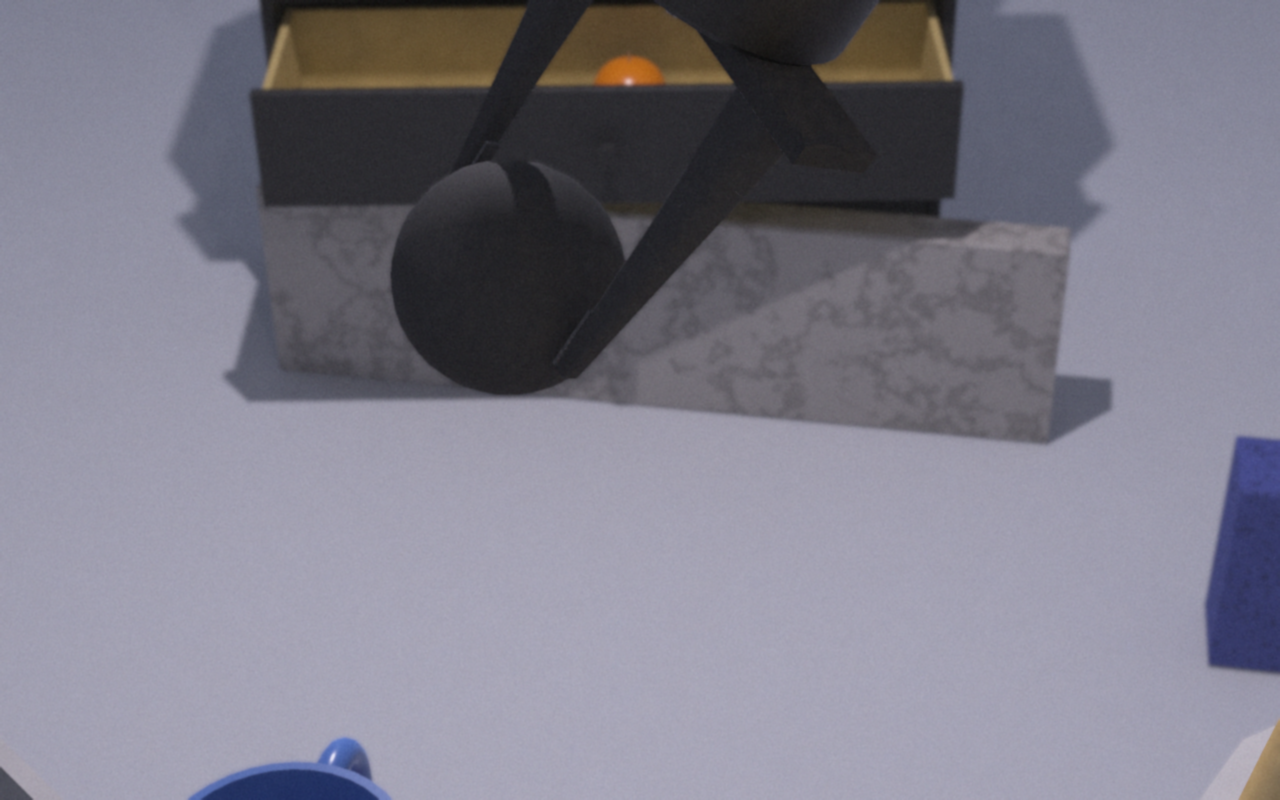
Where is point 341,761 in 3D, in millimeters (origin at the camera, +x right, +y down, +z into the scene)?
(-88, 107, 627)

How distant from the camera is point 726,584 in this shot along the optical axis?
2.16 metres

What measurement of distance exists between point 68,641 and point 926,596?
33.79 inches

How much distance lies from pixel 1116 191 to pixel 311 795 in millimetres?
2336

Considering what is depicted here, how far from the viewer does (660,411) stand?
240.7 centimetres

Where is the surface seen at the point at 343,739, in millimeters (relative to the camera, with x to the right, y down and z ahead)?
(-89, 102, 638)

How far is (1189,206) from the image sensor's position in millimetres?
2767

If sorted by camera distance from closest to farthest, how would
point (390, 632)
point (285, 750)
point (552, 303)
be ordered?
point (552, 303)
point (285, 750)
point (390, 632)

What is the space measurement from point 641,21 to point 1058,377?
633 millimetres

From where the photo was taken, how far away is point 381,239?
234.7 cm

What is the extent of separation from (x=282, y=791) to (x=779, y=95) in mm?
285

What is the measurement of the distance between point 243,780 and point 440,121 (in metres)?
1.57

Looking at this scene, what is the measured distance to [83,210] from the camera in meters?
2.79

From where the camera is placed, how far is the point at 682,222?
45.7 cm

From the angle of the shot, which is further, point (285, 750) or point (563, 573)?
point (563, 573)

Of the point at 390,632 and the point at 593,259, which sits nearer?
the point at 593,259

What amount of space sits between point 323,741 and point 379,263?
0.61m

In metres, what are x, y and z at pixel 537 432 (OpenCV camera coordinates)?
(-0.115, 0.036, 2.377)

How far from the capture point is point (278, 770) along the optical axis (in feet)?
2.00

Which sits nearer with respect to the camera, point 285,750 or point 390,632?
point 285,750

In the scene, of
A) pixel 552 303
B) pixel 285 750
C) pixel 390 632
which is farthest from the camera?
pixel 390 632

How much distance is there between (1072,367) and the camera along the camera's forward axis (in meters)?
2.47

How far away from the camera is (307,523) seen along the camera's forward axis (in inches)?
88.53
